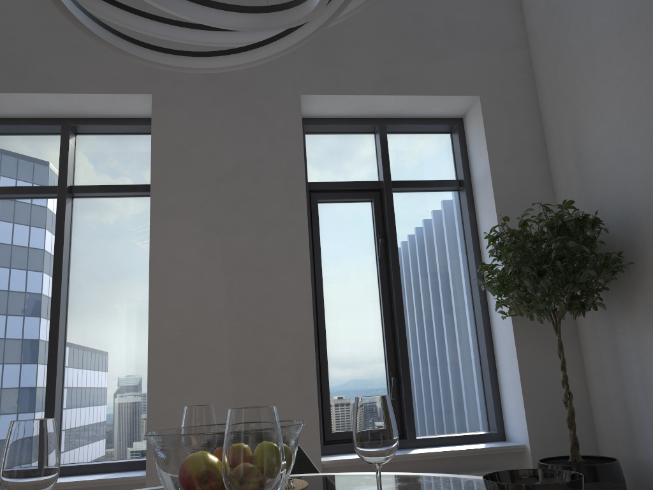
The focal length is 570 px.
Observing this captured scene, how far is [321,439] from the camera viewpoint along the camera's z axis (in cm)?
368

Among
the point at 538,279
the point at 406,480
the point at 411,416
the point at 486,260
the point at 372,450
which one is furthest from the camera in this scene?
the point at 486,260

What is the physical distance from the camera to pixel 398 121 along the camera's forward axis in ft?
14.2

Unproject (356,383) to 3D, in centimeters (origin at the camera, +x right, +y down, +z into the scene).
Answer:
(21, 96, 393)

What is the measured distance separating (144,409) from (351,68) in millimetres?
2728

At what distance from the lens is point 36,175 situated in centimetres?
402

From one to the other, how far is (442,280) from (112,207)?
2.45 m

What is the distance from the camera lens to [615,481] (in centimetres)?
289

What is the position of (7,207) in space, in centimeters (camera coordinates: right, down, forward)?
(-222, -26, 394)

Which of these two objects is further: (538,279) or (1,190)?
(1,190)

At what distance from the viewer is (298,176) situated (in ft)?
12.4

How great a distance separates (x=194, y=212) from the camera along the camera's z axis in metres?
3.62

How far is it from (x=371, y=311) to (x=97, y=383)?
6.29 ft

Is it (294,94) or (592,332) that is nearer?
(592,332)

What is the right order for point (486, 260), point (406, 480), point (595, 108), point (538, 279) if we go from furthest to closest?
point (486, 260), point (595, 108), point (538, 279), point (406, 480)

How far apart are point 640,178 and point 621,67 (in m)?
0.66

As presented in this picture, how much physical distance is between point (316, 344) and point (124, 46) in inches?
107

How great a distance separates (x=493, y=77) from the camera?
163 inches

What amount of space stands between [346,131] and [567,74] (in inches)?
63.1

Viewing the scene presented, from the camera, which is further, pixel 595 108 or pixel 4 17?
pixel 4 17

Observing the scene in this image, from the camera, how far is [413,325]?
4.08m

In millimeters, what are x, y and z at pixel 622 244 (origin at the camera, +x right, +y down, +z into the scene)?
(1707, -2, 3260)

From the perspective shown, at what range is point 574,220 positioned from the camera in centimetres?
303
